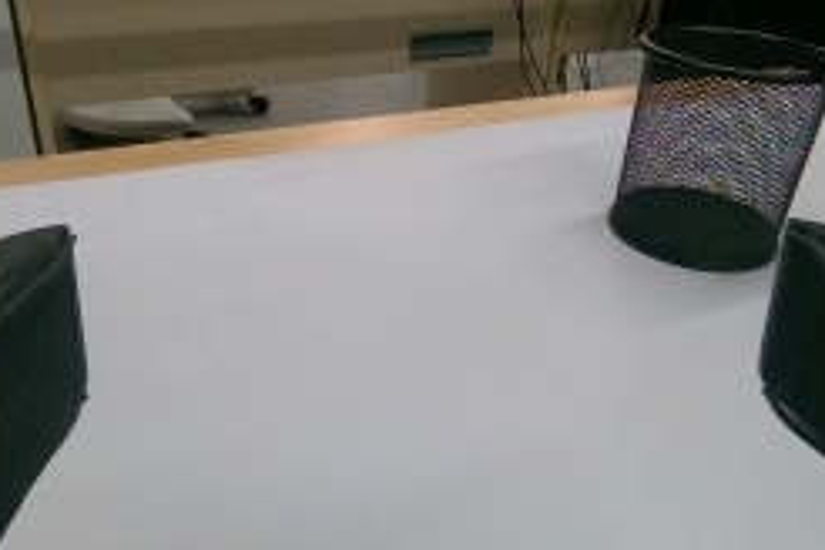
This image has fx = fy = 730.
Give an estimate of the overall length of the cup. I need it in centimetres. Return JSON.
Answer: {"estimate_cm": 12.4}
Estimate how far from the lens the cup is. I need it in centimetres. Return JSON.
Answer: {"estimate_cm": 32.6}
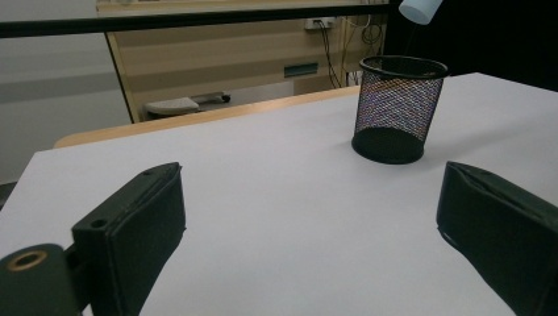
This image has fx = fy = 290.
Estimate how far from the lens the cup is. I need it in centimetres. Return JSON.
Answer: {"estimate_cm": 28.6}
